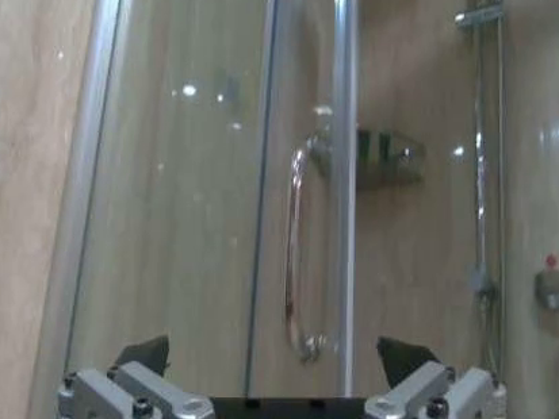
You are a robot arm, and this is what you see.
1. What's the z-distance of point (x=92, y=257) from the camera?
64.6 cm
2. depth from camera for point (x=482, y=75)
119.6 cm
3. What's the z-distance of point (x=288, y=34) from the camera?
48.7 cm
